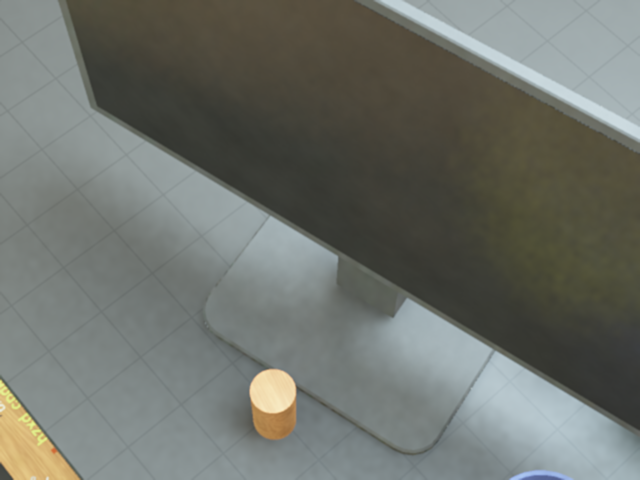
How far does the camera sit from the spot at 458,465? Roughly is fine.
=> 90 cm
Need depth of the monitor at 392,194 from the camera. Roughly is fine.
=> 75 cm
What's the camera-distance offset of the spot at 462,445 beyond the spot at 523,160? Roughly is fine.
=> 28 cm
What's the depth to the cylinder at 273,404? Roughly is fine.
=> 85 cm
What's the distance from my viewpoint to the spot at 315,261? Roughly is fine.
=> 96 cm
Next: the spot at 590,130 or the spot at 130,98, which is closer to the camera?
=> the spot at 590,130
please estimate depth for the spot at 562,155
Roughly is fine.
=> 60 cm
